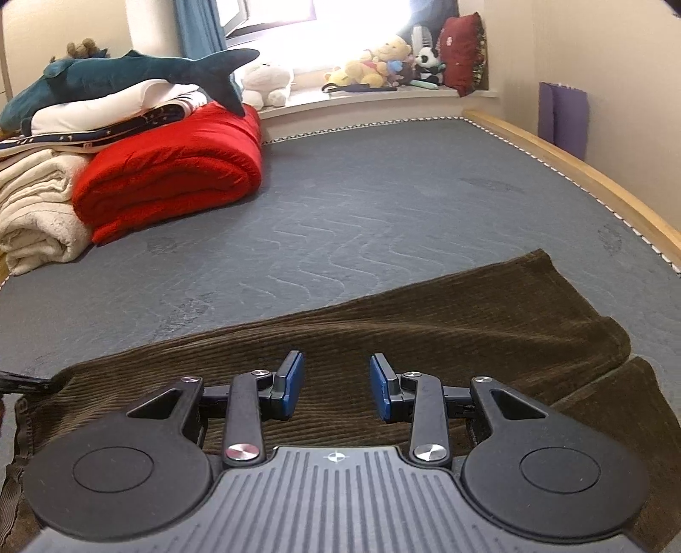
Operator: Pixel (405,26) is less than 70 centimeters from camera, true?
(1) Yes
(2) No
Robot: 2
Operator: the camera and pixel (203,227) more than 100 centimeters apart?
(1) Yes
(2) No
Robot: 2
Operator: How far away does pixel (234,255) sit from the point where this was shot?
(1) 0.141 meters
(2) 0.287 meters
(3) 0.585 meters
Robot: 3
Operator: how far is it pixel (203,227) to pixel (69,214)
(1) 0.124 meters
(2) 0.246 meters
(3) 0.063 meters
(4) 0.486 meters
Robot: 4
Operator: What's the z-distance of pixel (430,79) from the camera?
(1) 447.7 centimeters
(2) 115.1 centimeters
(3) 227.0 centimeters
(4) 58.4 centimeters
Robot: 2
